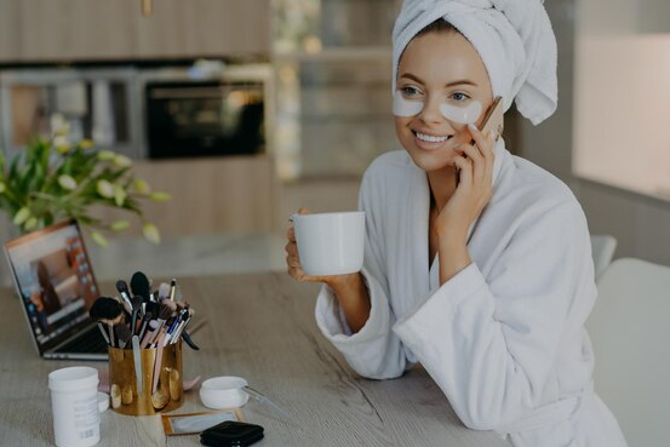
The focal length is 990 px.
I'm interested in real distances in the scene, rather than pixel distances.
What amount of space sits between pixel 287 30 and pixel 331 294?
11.6 feet

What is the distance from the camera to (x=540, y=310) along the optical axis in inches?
51.5

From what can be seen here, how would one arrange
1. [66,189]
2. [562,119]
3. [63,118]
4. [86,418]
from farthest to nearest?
1. [63,118]
2. [562,119]
3. [66,189]
4. [86,418]

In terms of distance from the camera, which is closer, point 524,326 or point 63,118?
point 524,326

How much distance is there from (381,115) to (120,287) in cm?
388

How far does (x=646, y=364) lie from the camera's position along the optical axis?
1.80 meters

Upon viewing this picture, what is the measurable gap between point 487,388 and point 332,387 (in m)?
0.31

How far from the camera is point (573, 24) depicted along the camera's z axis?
3708 mm

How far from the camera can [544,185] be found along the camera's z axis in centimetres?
141

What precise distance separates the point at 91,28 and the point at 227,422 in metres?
3.59

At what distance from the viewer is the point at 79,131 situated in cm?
463

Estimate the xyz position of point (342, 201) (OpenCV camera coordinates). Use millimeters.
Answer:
(36, -109, 4929)

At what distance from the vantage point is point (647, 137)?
12.6 ft

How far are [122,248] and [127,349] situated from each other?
4.68 feet

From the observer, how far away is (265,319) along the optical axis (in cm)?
198

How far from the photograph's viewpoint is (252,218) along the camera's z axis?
4787mm

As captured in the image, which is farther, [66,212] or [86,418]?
[66,212]

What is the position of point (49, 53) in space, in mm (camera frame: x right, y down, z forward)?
(-1318, -782, 4563)

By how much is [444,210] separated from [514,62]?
242 mm

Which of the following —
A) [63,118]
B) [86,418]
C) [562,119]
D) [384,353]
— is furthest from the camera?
[63,118]

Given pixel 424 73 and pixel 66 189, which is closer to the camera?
pixel 424 73

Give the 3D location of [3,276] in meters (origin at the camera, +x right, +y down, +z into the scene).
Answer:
(-1.58, 0.25, 4.72)

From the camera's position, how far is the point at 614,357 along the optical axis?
1819 mm
